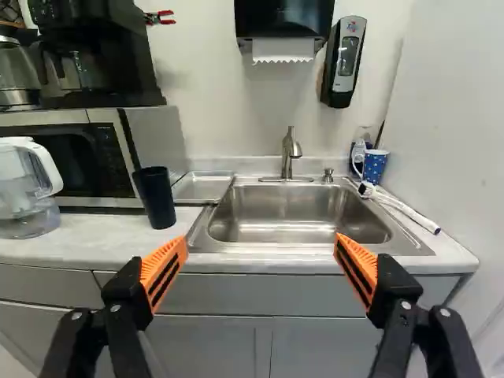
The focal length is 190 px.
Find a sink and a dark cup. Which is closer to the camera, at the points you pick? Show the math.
Sink: at (294, 216), depth: about 82.8 cm
Dark cup: at (156, 198), depth: about 47.5 cm
Compare the depths: 47.5 < 82.8
Closer: dark cup
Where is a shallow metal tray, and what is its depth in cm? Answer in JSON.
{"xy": [202, 178], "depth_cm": 86.3}
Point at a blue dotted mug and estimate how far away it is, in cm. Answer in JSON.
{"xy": [375, 165], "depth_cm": 72.6}
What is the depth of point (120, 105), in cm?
49.6
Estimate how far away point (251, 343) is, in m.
0.519
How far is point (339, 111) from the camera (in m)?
0.800
